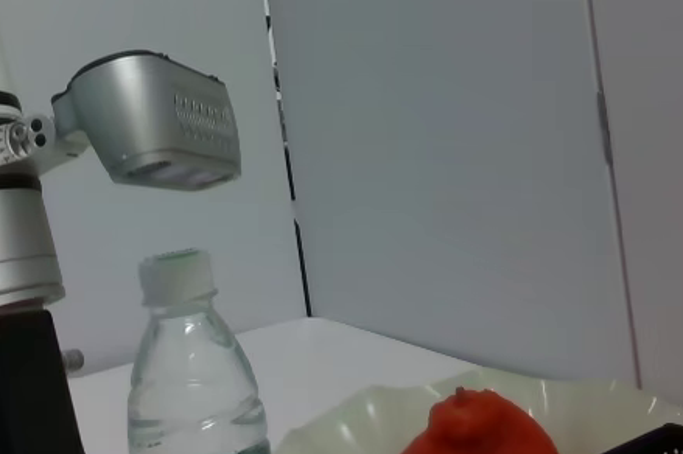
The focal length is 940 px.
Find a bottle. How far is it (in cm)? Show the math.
Pixel: (196, 411)
Opposite edges: (136, 363), (248, 363)
Span in the image = 248 - 136 = 112 px
Actual span ≈ 4.8 cm
Depth = focal length × actual span / span in the image = 940 × 4.8 / 112 = 40.3 cm
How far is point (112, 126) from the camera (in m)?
0.34
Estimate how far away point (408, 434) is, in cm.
53.4
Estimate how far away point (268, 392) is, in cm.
76.2
